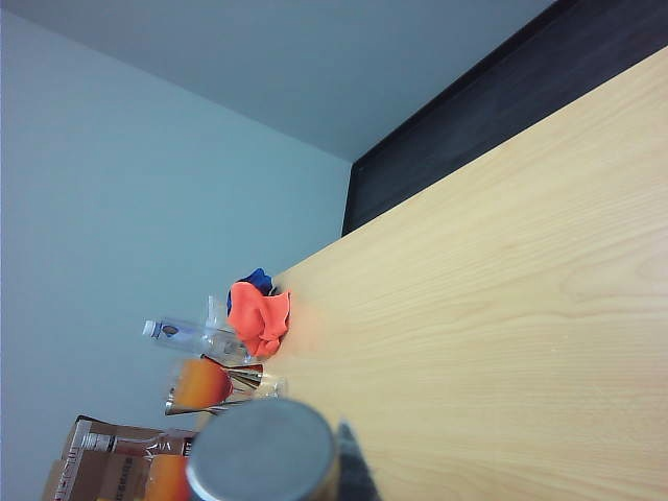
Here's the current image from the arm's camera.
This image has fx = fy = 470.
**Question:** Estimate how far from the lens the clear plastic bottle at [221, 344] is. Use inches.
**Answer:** around 41.3 in

